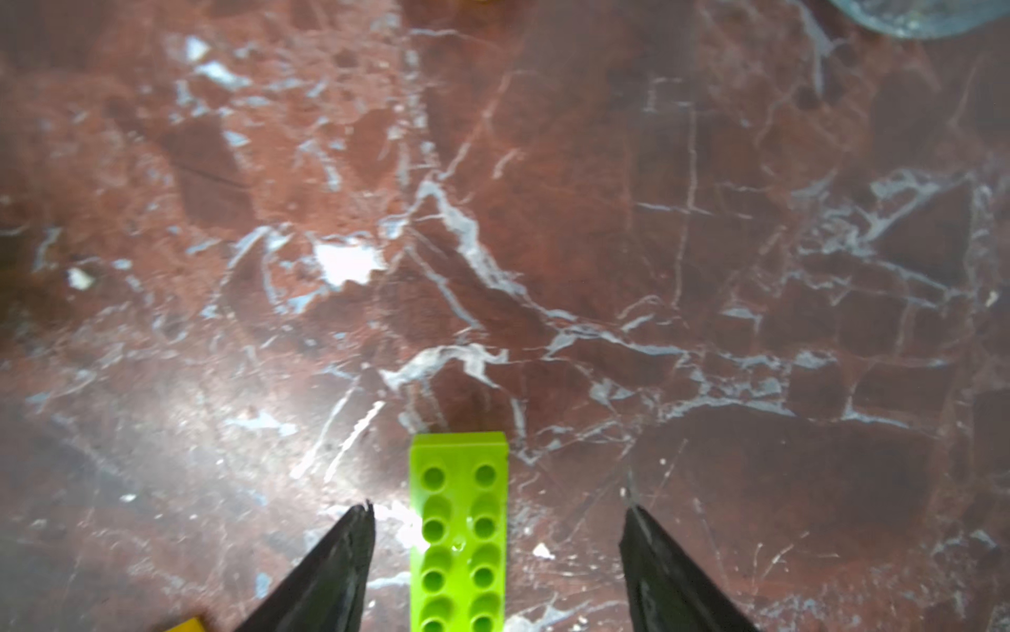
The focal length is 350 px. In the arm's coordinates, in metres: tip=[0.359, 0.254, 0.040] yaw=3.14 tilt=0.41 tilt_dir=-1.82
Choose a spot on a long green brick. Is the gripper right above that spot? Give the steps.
Long green brick: pixel (460, 547)
Going straight down, the gripper lands at: (491, 482)
Gap right in the image ~ -0.010 m
Gap up in the image ~ -0.021 m
Image right, in the arm's axes = (cos(yaw), sin(yaw)) = (cos(3.14), sin(3.14)) = (-1.000, 0.002)
Image up, in the arm's axes = (-sin(yaw), cos(yaw)) = (-0.002, -1.000)
Move = gap right * image right + gap up * image up = -0.010 * (-1.000, 0.002) + (-0.021) * (-0.002, -1.000) = (0.010, 0.021) m
Goal = tip + move = (0.359, 0.254) + (0.010, 0.021) = (0.369, 0.275) m
Distance to move = sqrt(0.010**2 + 0.021**2) = 0.023 m
Lined up (within 0.02 m)? 0.023 >= 0.02, so no
